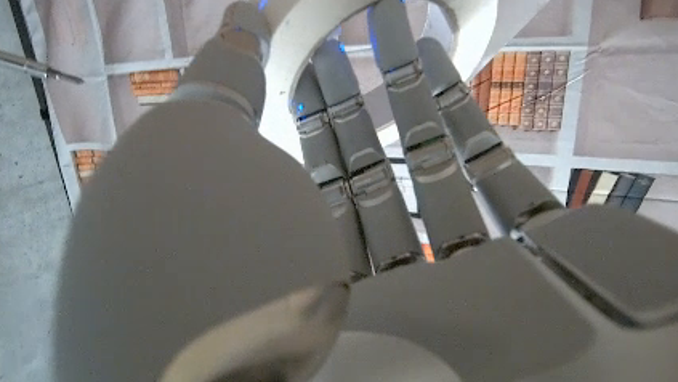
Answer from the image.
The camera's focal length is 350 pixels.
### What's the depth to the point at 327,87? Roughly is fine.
13 centimetres

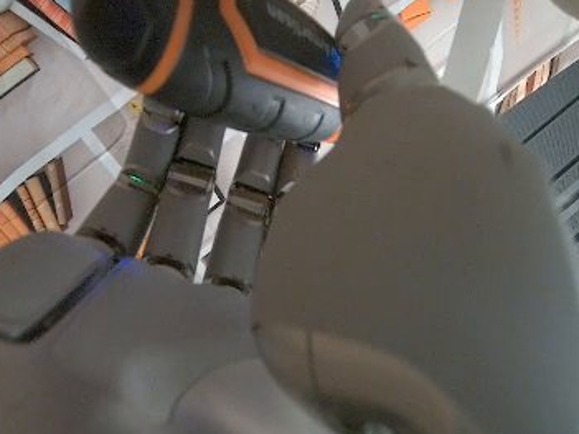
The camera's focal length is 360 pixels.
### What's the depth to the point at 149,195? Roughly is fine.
12 centimetres

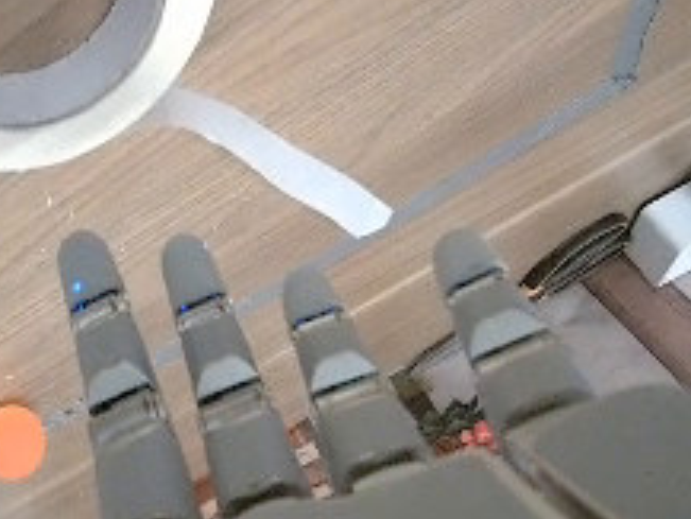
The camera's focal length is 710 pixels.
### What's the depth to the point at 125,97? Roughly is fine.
25 centimetres

